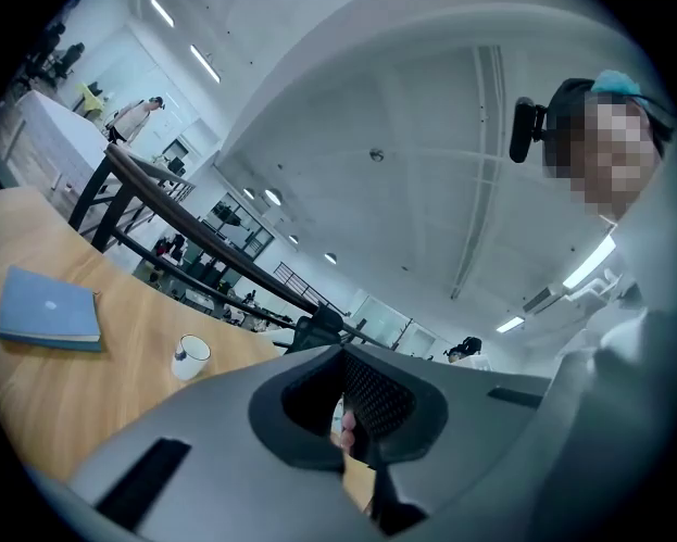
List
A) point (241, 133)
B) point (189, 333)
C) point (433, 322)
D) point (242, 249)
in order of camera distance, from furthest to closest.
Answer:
point (242, 249) > point (433, 322) > point (241, 133) > point (189, 333)

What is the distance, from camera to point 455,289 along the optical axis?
13.634ft

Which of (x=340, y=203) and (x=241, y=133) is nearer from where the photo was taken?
(x=241, y=133)

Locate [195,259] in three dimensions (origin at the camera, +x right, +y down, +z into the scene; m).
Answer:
(-5.542, -0.429, 5.150)

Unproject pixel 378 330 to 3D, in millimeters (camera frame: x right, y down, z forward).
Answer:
(1424, 2129, 5570)

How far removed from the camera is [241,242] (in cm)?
607.8

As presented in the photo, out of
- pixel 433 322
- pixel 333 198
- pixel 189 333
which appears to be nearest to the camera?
pixel 189 333

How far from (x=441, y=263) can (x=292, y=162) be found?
451.9cm

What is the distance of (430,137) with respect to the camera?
5.470 ft

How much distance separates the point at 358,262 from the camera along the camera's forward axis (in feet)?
19.449

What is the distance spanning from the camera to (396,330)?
217.11 inches

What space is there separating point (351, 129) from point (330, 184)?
1.526m

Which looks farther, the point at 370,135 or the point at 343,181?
the point at 343,181

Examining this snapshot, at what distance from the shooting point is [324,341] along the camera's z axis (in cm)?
120.6

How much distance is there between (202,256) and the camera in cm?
537.8

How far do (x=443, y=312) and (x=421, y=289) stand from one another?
3.383ft

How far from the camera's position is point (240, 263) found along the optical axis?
71.4cm

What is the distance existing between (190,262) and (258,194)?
3.750 m

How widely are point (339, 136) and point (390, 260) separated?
12.192 feet

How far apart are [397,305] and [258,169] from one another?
21.444 feet

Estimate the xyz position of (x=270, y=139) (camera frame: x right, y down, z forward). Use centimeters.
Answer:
(-168.6, -323.0, 319.4)

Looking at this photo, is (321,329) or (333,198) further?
(333,198)

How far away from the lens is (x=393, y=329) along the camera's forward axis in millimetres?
5544
